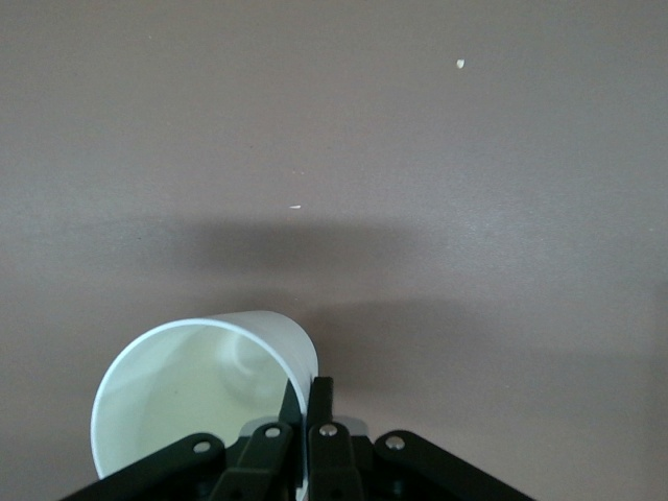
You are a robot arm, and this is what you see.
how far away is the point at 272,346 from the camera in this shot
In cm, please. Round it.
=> It's about 13 centimeters away.
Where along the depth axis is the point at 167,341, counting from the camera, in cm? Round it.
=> The depth is 16 centimeters.
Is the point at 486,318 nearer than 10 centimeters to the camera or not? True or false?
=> false
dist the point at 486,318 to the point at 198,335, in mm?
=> Looks like 159 millimeters.
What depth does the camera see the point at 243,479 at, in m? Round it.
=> Maybe 0.09 meters.
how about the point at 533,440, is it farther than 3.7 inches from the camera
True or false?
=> true
